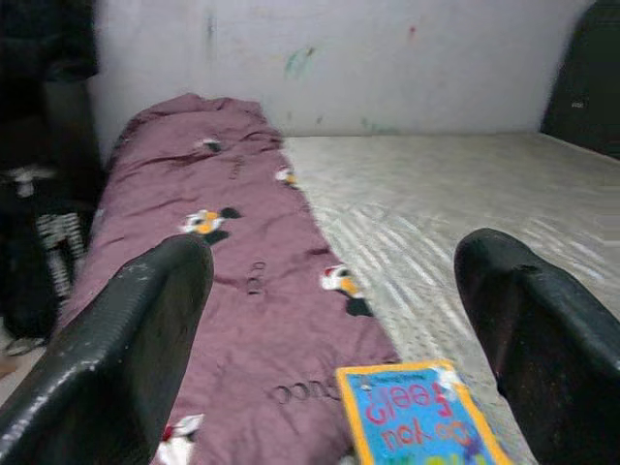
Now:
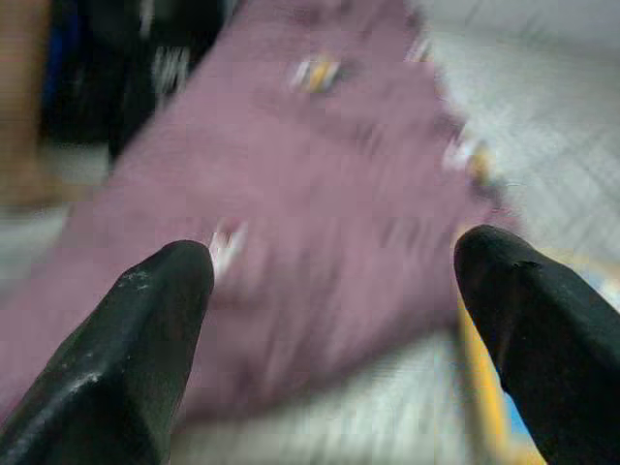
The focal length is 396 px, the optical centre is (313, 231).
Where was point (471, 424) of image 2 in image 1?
out of view
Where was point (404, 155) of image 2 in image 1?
[287, 297]
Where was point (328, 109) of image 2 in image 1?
[219, 264]
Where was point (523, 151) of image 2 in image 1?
[378, 258]
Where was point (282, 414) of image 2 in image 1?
out of view
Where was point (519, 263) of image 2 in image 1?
on the gripper
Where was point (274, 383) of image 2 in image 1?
out of view
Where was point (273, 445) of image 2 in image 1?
out of view
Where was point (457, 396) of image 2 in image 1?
out of view
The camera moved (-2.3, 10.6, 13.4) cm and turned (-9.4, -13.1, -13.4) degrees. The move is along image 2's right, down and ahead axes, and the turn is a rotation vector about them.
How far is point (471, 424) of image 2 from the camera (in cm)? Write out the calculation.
Match in image 1: out of view, so can't triangulate
Depth by eye: about 25.0 cm
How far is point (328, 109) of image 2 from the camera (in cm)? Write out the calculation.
Match in image 1: (219, 264)
Lens distortion: small
Without the rotation = (219, 264) rotated by (9.4, 13.1, 13.4) degrees = (313, 187)
Shift in y = 187 - 109 = 78 px
Pixels from centre = 187 - 231 = -44 px
Depth = (focal length * move down - pixels from centre * move ahead) / shift = (396 * 10.6 - (-44) * 13.4) / 78 = (4197.6 - (-589.6)) / 78 = 4787.2 / 78 = 61.4 cm
